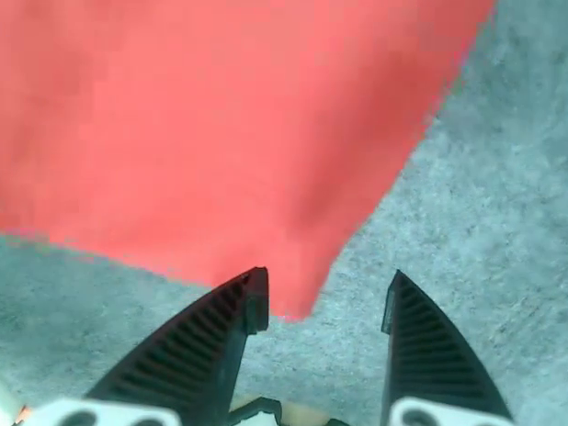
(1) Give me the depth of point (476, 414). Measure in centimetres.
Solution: About 7.3 cm
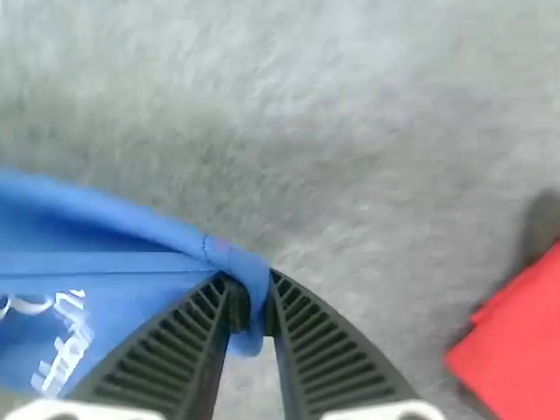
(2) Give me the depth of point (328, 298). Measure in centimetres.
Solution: About 30.5 cm
